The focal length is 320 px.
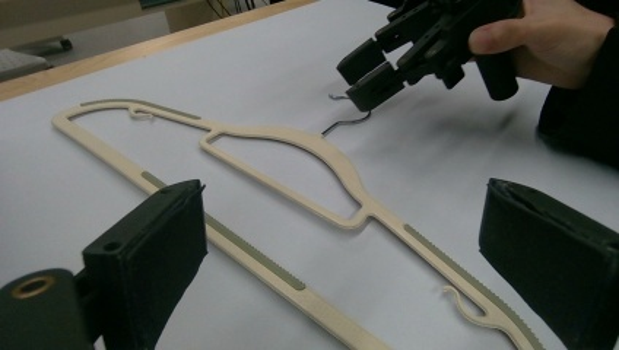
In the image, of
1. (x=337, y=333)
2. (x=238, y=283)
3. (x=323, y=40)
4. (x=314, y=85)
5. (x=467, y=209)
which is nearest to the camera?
(x=337, y=333)

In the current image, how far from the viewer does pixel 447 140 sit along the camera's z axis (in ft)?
0.937

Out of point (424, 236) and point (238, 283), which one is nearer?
point (238, 283)

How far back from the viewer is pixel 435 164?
0.863 ft

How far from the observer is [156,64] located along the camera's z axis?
372mm

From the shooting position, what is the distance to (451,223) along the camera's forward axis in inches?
8.60

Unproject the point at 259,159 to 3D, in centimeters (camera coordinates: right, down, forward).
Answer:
(-4.2, -1.3, 26.0)

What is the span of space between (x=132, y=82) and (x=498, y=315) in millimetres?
384

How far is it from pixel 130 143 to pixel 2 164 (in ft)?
0.306

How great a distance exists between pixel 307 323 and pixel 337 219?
0.230 ft

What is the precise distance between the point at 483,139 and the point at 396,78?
114mm

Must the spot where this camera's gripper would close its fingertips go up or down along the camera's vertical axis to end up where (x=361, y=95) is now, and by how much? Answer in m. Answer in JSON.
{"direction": "up", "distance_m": 0.069}

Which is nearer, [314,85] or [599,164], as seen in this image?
[599,164]

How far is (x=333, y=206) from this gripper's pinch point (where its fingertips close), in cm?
11.5

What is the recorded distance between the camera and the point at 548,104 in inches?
10.98

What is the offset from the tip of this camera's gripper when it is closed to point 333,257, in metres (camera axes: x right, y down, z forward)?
(0.005, 0.044, 0.083)

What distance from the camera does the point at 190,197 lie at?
0.084m

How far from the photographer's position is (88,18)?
46.00 inches

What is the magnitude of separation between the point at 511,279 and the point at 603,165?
268 millimetres

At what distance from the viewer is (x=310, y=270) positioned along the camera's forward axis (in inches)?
7.50

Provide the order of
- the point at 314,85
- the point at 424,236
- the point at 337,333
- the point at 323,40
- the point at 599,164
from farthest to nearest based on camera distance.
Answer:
the point at 323,40, the point at 314,85, the point at 599,164, the point at 424,236, the point at 337,333

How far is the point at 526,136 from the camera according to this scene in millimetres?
293

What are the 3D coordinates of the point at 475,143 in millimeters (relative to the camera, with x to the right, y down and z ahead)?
(148, -28, 283)

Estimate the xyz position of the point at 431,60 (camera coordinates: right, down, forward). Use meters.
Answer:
(0.082, -0.077, 0.213)

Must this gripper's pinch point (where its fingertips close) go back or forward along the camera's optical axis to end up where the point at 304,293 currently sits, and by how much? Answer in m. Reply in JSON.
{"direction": "forward", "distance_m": 0.061}

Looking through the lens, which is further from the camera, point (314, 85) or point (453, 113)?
point (314, 85)

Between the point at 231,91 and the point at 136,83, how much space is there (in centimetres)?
10.4
